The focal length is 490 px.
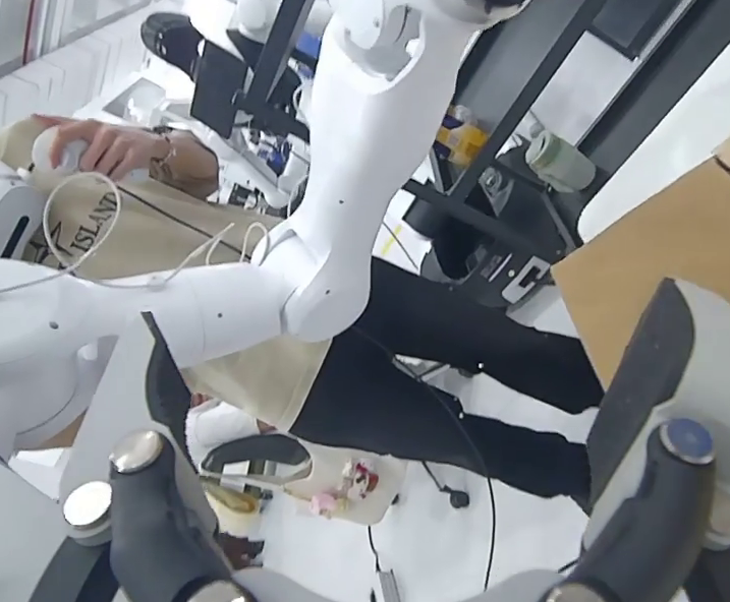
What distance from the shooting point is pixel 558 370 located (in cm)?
107.3

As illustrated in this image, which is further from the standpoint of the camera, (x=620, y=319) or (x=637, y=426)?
(x=620, y=319)

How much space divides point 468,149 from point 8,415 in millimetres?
614

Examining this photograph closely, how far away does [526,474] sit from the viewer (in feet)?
3.608

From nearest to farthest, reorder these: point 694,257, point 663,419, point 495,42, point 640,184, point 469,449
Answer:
1. point 663,419
2. point 694,257
3. point 640,184
4. point 495,42
5. point 469,449

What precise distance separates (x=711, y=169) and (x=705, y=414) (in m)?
0.267

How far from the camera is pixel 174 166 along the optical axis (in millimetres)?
836

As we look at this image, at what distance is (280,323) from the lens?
0.502 meters

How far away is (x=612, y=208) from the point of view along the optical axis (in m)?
0.578

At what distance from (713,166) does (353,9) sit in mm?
260

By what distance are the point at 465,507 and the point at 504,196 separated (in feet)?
3.506

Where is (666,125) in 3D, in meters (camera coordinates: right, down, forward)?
(0.360, -0.206, 0.539)

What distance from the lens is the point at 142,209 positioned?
0.767m

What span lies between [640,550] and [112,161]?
2.841 ft

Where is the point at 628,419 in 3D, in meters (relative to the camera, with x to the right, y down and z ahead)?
(0.044, 0.021, 0.080)

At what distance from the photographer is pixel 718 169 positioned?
0.862ft

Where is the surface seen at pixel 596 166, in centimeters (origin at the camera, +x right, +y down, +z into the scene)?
(49.7, -28.2, 100.8)

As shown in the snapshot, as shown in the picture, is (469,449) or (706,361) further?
(469,449)

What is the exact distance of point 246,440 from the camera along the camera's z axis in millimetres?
1371

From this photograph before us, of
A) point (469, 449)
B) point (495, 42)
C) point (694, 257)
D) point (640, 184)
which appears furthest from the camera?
point (469, 449)

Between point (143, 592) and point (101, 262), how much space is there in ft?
2.451

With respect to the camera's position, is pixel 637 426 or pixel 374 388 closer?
pixel 637 426

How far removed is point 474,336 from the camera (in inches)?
39.64
